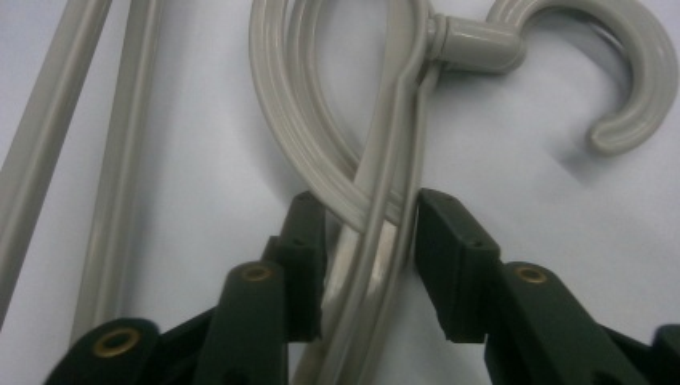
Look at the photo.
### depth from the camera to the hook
about 11.9 centimeters

